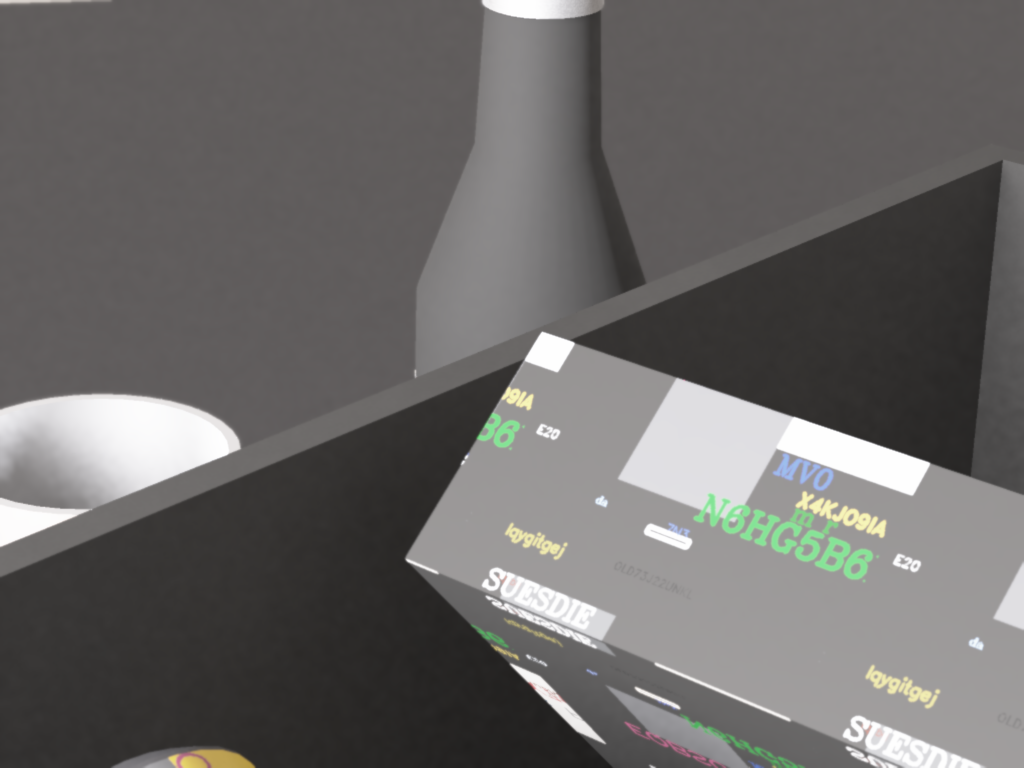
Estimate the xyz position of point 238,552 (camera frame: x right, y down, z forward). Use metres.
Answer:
(-0.052, 0.032, 0.529)

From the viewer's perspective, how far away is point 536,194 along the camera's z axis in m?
0.681

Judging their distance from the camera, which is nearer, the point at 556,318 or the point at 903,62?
the point at 556,318

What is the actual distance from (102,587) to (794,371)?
222 millimetres

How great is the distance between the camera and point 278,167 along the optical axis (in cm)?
414.9

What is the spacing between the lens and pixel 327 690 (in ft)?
1.843

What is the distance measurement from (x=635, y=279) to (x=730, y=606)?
22.9 centimetres

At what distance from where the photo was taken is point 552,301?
0.682 metres

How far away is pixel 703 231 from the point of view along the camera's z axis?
3937mm

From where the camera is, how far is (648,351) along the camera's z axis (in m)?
0.617

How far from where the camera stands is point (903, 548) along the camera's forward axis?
0.470 m

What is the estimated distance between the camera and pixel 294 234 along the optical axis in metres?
3.876

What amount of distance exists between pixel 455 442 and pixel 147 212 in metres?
3.420

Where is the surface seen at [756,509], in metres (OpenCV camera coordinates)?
(0.043, 0.022, 0.487)

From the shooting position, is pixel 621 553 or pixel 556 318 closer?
pixel 621 553

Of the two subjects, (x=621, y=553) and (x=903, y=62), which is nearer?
(x=621, y=553)

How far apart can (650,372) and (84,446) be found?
0.237m

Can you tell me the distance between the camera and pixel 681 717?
0.508m

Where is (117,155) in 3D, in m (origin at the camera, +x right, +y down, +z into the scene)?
(-0.597, -0.346, 4.180)

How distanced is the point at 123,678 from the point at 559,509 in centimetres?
8.7

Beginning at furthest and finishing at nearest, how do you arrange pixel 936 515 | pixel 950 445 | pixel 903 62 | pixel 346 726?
pixel 903 62, pixel 950 445, pixel 346 726, pixel 936 515

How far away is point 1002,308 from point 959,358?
0.018m

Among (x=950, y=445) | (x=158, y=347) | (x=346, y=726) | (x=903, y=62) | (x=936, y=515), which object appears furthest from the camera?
(x=903, y=62)
